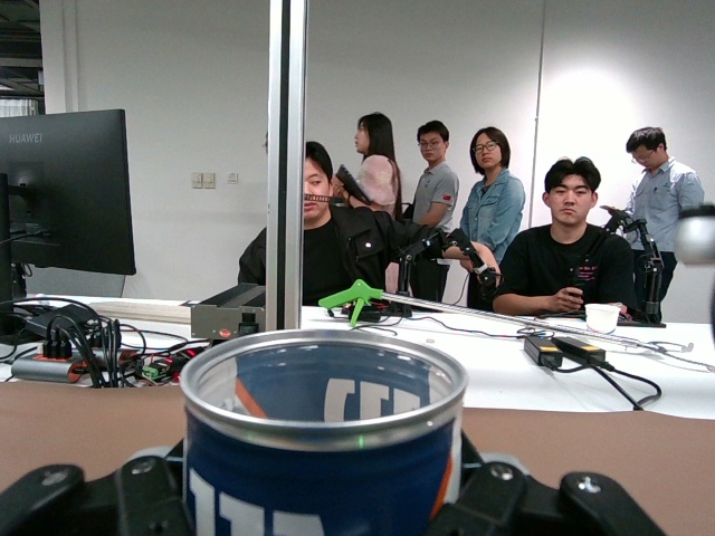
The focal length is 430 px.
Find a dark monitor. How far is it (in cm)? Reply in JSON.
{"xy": [67, 190], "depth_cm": 85.0}
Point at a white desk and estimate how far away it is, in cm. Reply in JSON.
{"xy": [491, 369], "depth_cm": 79.0}
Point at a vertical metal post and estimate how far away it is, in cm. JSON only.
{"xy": [287, 156], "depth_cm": 52.1}
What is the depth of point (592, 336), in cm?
95.1
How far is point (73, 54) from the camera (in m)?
3.341
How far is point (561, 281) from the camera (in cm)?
155.8
